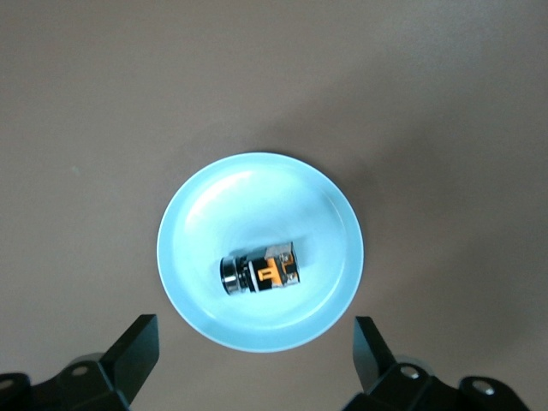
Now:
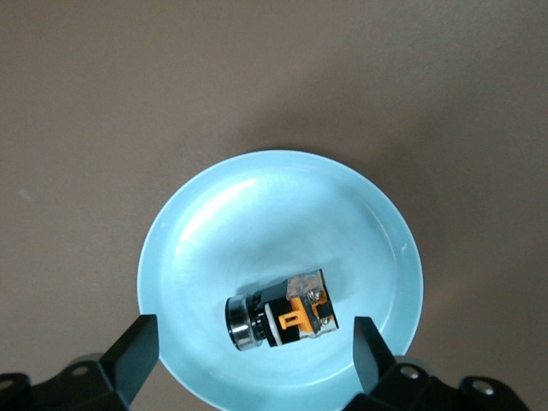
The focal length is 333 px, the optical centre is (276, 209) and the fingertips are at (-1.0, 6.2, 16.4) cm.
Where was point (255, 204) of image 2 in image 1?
[247, 190]
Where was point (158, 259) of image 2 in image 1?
[173, 227]
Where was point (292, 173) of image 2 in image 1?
[276, 170]
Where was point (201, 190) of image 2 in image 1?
[208, 177]
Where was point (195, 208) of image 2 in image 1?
[203, 190]
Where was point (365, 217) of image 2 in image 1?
[327, 208]
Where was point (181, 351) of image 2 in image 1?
[185, 296]
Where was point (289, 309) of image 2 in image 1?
[265, 266]
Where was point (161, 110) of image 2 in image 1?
[182, 116]
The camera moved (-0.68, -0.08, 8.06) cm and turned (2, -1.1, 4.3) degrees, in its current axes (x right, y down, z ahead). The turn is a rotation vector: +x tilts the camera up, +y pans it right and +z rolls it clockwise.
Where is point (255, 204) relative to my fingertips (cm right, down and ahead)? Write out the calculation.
Match in image 1: (247, 190)
Lens distortion: small
Corrected for the turn = (247, 190) rotated by (-2, 1.1, -4.3) degrees = (253, 204)
Parallax in x = 253 - 255 = -2 px, too small to triangulate
Estimated depth ~ 21.9 cm
Right of the camera = (x - centre x) * depth / focal length = (255 - 276) * 21.9 / 333 = -1.4 cm
Down from the camera = (y - centre y) * depth / focal length = (204 - 209) * 21.9 / 333 = -0.3 cm
Offset = (right, down, depth) - fingertips = (-1.4, -0.3, 21.9) - (-1.0, 6.2, 16.4) = (-0.4, -6.5, 5.5) cm
Would the fingertips close on that exact spot? no
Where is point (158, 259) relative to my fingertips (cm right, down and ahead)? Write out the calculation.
Match in image 1: (173, 227)
Lens distortion: small
Corrected for the turn = (173, 227) rotated by (-2, 1.1, -4.3) degrees = (182, 246)
Parallax in x = 182 - 158 = 24 px
Pixels from centre = 182 - 276 = -94 px
Depth = (focal length * move right - pixels from centre * move ahead) / parallax = (333 * (-0.68) - (-94) * 8.06) / 24 = (-226.44 - (-757.64)) / 24 = 531.2 / 24 = 22.1 cm
Right of the camera = (x - centre x) * depth / focal length = (158 - 276) * 22.1 / 333 = -7.8 cm
Down from the camera = (y - centre y) * depth / focal length = (259 - 209) * 22.1 / 333 = 3.3 cm
Offset = (right, down, depth) - fingertips = (-7.8, 3.3, 22.1) - (-1.0, 6.2, 16.4) = (-6.8, -2.9, 5.7) cm
Would the fingertips close on that exact spot? no
